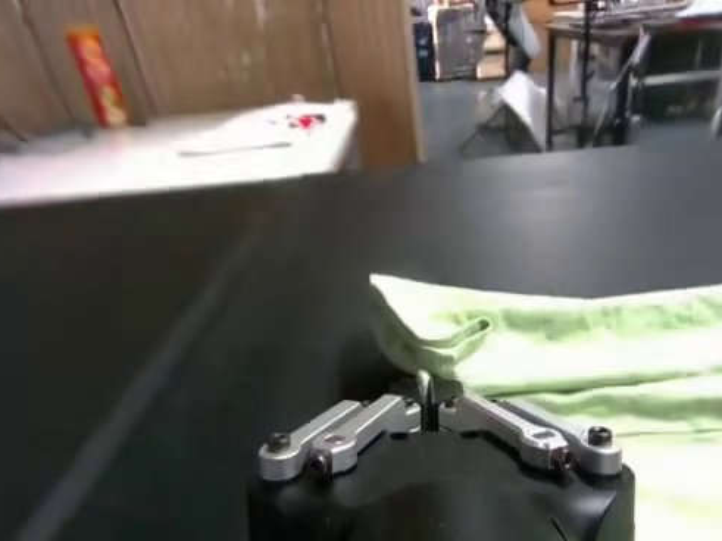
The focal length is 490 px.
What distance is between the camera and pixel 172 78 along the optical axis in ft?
4.256

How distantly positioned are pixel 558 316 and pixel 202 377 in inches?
8.40

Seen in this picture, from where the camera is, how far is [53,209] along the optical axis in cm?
64.1

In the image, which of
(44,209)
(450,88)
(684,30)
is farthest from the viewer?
(450,88)

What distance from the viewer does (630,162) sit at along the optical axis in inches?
19.89

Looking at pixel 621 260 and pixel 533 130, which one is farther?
pixel 533 130

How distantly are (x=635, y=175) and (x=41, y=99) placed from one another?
1599 millimetres

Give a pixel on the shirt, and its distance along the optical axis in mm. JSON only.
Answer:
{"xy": [668, 353], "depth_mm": 253}

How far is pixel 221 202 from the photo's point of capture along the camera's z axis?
0.576m

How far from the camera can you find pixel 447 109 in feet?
14.922

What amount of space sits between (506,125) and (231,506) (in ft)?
11.500

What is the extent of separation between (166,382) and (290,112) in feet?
2.479

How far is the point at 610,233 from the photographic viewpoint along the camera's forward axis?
14.89 inches

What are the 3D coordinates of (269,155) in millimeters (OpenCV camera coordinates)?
(-137, -175, 749)

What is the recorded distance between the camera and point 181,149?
2.757ft

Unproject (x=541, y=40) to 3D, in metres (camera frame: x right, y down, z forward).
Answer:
(1.405, -1.788, 3.626)

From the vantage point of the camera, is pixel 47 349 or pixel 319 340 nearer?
pixel 319 340

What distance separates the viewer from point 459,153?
3321 millimetres
